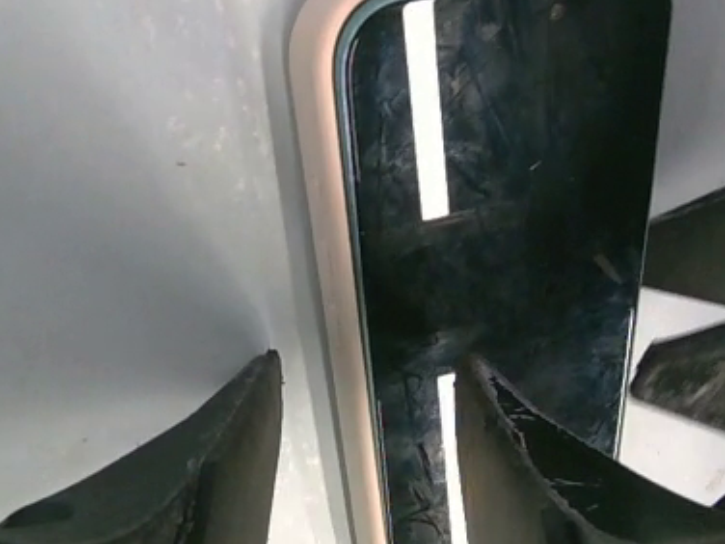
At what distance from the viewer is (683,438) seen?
10.56 inches

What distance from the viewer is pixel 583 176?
0.153 m

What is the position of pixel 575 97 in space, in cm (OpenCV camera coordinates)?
(4.1, -3.3, 14.4)

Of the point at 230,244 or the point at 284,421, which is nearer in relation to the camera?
the point at 230,244

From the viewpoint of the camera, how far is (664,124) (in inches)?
7.61

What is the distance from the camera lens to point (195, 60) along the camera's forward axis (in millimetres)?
121

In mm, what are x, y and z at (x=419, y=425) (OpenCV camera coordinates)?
(12, 33, 162)

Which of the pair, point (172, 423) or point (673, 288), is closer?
point (172, 423)

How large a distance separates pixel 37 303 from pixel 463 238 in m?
0.077

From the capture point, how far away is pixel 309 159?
0.436 ft

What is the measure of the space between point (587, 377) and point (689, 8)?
0.093 meters

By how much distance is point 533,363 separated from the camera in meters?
0.171

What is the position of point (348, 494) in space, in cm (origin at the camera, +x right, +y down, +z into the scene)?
(-0.3, 5.3, 18.0)

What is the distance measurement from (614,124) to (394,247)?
5.3cm

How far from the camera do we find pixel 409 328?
5.88 inches

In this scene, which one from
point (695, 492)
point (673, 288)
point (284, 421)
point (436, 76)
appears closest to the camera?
point (436, 76)

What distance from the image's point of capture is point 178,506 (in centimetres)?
7.7

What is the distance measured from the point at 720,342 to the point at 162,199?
10.8cm

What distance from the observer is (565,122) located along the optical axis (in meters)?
0.145

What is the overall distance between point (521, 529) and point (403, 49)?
0.258ft

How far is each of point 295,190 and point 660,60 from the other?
78mm

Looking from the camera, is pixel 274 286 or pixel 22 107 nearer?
pixel 22 107

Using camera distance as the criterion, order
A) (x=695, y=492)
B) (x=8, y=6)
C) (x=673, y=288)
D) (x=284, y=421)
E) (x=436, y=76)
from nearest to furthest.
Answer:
(x=8, y=6) < (x=436, y=76) < (x=284, y=421) < (x=673, y=288) < (x=695, y=492)
